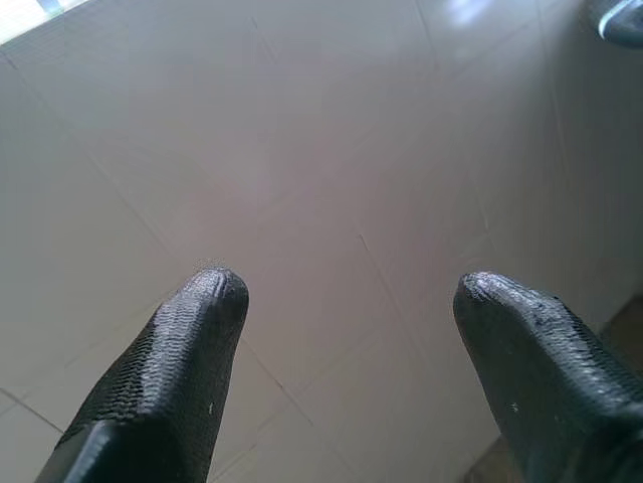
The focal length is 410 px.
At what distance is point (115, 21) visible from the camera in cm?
33.4

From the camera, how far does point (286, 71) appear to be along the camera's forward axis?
41.9 cm

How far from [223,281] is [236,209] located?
0.368 m

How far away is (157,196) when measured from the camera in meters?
0.402

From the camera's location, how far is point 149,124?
37.5cm

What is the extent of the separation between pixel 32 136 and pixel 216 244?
0.190 m

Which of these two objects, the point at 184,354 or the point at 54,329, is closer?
the point at 184,354

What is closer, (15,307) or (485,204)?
(15,307)

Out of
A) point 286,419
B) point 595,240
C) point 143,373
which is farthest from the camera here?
point 595,240

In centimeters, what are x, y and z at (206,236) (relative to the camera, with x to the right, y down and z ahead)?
(-12.8, -0.4, 44.2)

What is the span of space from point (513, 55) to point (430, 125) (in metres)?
0.165

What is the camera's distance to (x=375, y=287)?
599 mm

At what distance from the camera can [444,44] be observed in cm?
50.2

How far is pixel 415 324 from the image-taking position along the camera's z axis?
2.221ft

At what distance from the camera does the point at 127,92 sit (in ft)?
1.170

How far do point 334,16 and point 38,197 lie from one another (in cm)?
33.0

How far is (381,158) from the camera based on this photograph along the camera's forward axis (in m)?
0.518

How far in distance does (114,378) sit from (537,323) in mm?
70

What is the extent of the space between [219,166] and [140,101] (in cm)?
9.4

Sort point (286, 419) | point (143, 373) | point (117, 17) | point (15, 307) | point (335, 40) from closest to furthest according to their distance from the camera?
1. point (143, 373)
2. point (117, 17)
3. point (15, 307)
4. point (335, 40)
5. point (286, 419)

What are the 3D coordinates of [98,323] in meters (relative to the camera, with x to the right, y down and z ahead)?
(-0.234, 0.086, 0.421)

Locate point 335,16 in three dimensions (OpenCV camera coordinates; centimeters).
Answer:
(1.0, -23.1, 42.1)

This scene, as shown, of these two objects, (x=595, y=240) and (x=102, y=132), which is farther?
(x=595, y=240)
